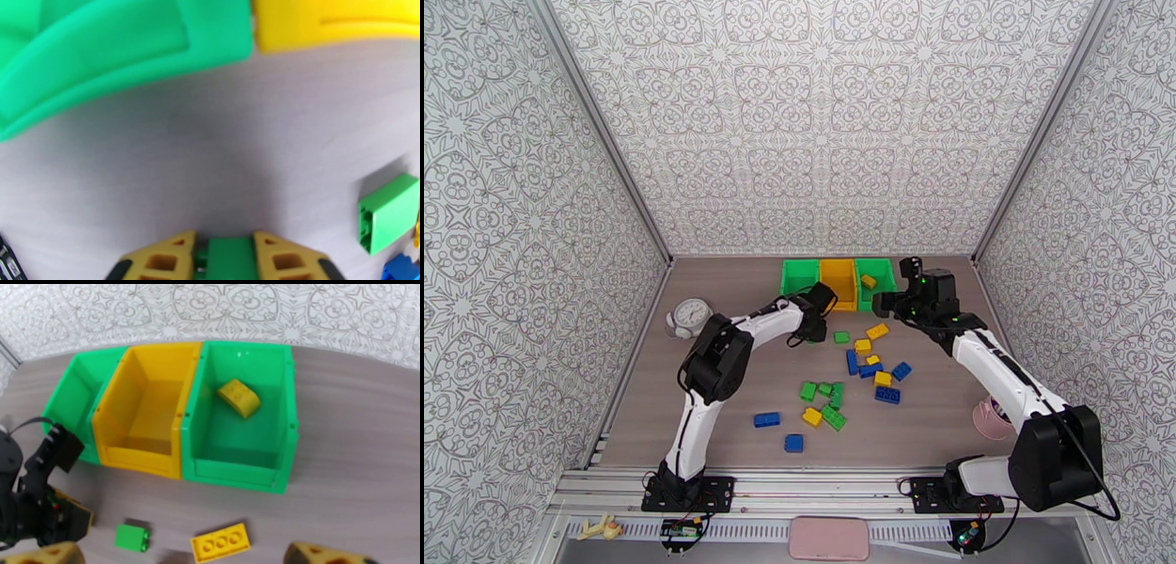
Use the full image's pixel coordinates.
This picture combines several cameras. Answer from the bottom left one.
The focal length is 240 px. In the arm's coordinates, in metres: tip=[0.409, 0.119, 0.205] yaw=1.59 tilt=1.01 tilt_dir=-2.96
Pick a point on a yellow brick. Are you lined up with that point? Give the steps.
Yellow brick: at (239, 397)
Spot straight below the gripper: (232, 560)
Error right in the image ≈ 0.029 m
Error up in the image ≈ 0.206 m
Image right, in the arm's axes = (cos(yaw), sin(yaw)) = (cos(1.59), sin(1.59)) = (-0.019, 1.000)
Image up, in the arm's axes = (-sin(yaw), cos(yaw)) = (-1.000, -0.019)
Move = error right · image right + error up · image up = 0.029 · (-0.019, 1.000) + 0.206 · (-1.000, -0.019) = (-0.207, 0.025) m
Target = tip + move = (0.409, 0.119) + (-0.207, 0.025) = (0.202, 0.144) m
Length of the move = √((-0.207)² + 0.025²) = 0.209 m
Lined up (within 0.02 m)? 0.209 ≥ 0.02, so no
